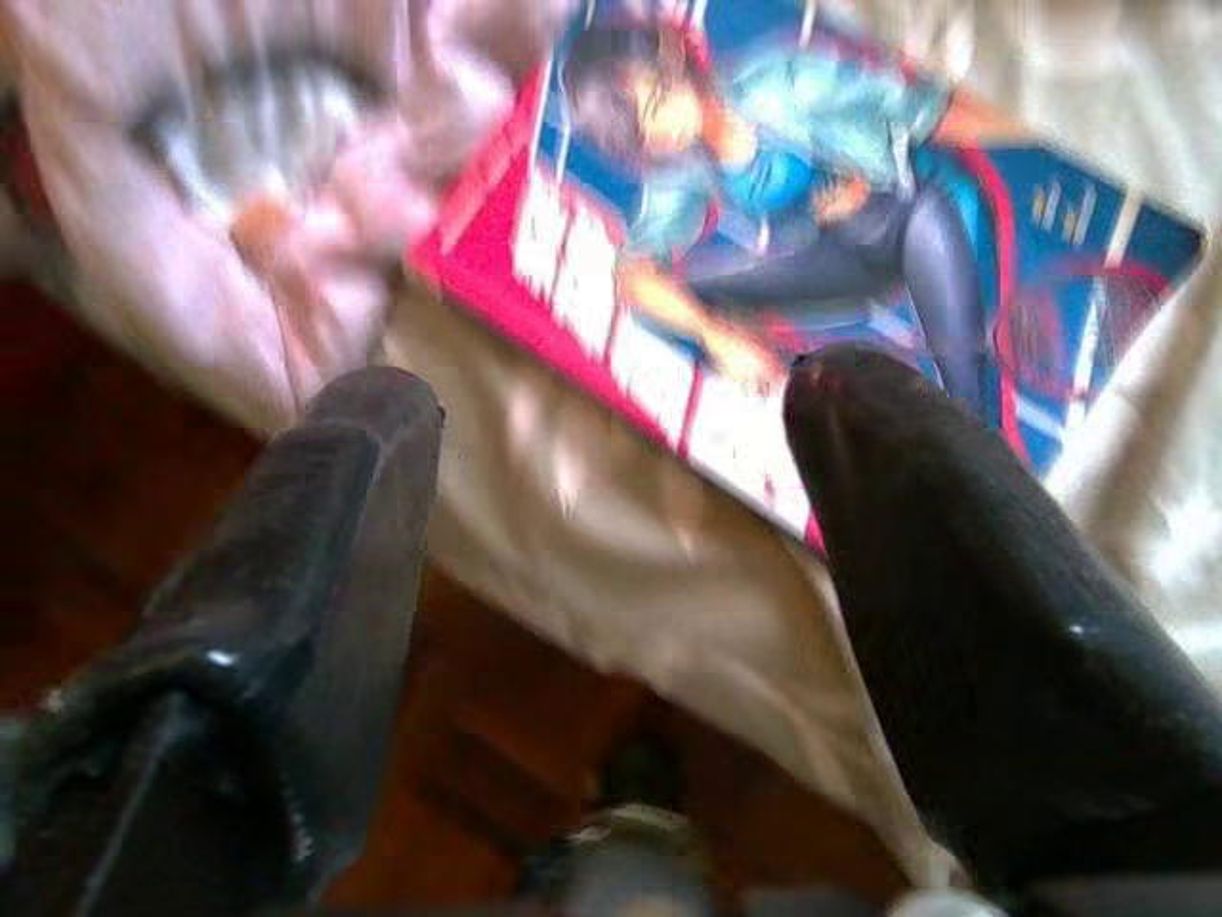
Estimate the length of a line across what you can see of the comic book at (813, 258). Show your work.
Physical span ≈ 23.8 cm
Edges: (539, 72), (1068, 432)
Span in pixels = √((1068 − 539)² + (432 − 72)²) = 640 px
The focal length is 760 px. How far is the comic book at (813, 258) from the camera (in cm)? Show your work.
Distance from the camera = focal length × physical span ÷ span in pixels = 760 × 23.8 ÷ 640 = 28.3 cm
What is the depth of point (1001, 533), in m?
0.060
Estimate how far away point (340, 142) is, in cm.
26.8
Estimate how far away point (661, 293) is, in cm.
28.0
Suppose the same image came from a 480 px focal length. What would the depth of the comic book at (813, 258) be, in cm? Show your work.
Distance from the camera = focal length × physical span ÷ span in pixels = 480 × 23.8 ÷ 640 = 17.9 cm
